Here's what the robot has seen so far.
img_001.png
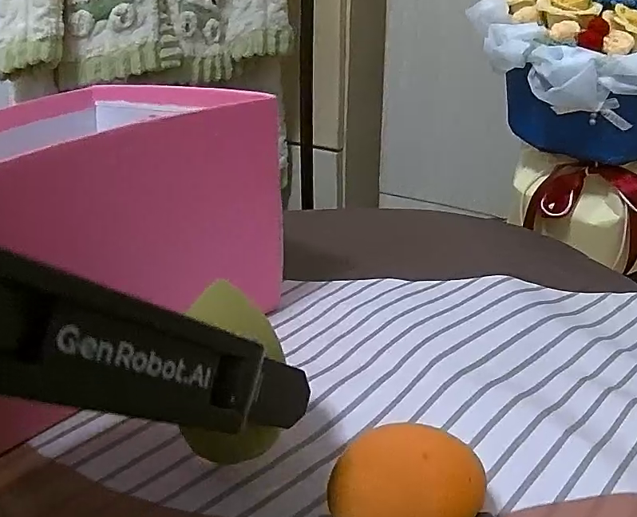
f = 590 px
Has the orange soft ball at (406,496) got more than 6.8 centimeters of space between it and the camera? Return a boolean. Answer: true
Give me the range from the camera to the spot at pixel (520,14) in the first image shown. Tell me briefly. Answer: Maybe 57.1 centimeters.
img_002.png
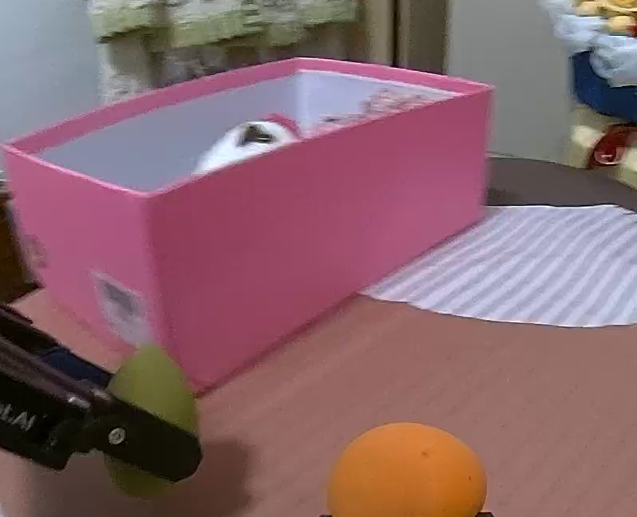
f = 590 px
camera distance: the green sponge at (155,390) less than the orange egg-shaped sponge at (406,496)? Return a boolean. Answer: false
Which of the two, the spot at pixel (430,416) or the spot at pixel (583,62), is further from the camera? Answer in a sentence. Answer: The spot at pixel (583,62) is further.
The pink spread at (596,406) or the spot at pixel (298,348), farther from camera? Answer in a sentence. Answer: The spot at pixel (298,348) is the farther one.
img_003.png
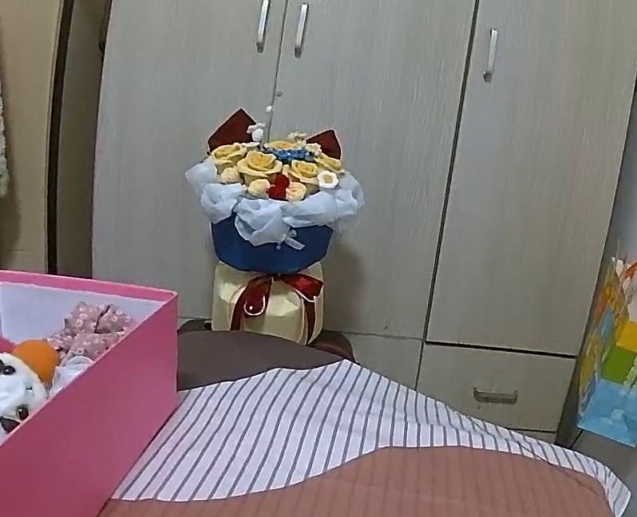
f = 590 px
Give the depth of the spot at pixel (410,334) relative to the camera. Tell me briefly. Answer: Approximately 120.3 centimeters.
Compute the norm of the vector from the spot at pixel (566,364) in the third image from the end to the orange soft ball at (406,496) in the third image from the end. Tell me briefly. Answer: About 16.2 centimeters apart.
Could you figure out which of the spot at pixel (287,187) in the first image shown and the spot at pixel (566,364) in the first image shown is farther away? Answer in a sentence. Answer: The spot at pixel (287,187) in the first image shown is more distant.
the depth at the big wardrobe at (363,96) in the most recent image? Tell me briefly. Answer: Maybe 110.5 centimeters.
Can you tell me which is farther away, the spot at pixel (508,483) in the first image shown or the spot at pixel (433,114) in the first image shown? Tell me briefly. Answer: the spot at pixel (433,114) in the first image shown
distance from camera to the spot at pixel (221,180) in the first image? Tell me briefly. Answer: 26.2 centimeters from the camera.
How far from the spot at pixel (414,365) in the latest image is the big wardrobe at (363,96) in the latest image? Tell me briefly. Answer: approx 55.8 centimeters
